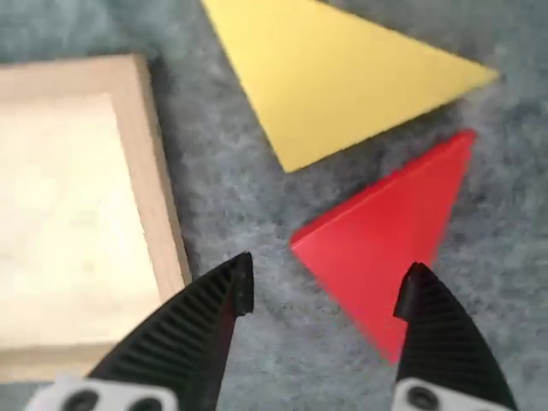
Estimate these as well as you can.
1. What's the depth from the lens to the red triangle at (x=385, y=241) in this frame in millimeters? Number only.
132
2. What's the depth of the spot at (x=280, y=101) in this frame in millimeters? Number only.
118
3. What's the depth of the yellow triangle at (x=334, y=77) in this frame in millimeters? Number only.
116
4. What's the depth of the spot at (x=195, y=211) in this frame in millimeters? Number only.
140
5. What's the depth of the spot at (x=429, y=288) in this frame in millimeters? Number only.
109
